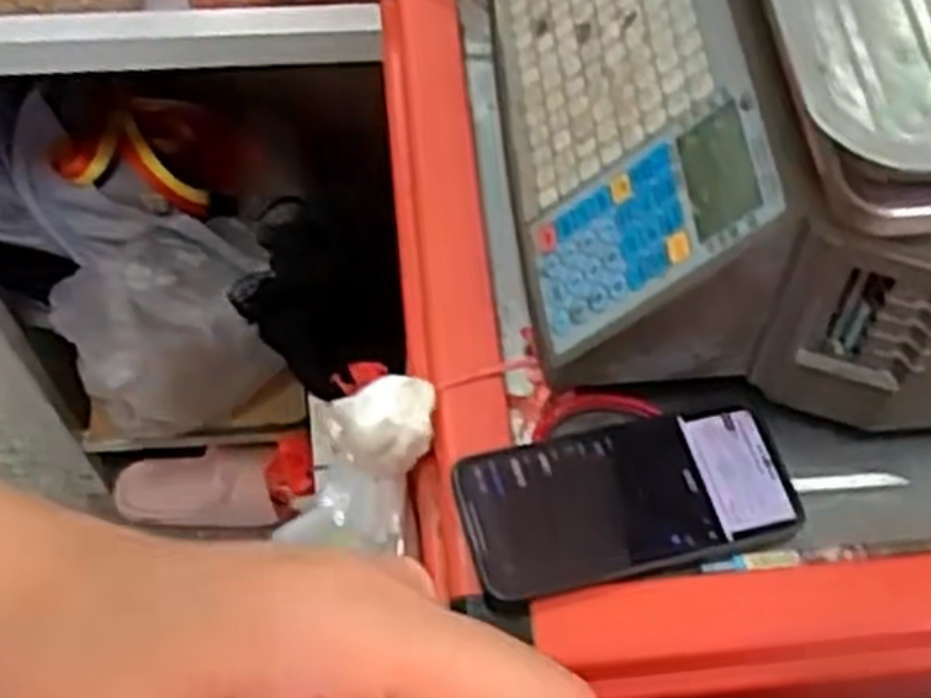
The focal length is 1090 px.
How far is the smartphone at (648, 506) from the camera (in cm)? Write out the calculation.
Edge pixels: (462, 531), (784, 464)
Real size parallel to the image plane ≈ 16.1 cm
Size in the image = √((784 - 462)² + (531 - 464)²) = 329 px
Distance = focal length × real size / size in the image = 1090 × 16.1 / 329 = 53.3 cm
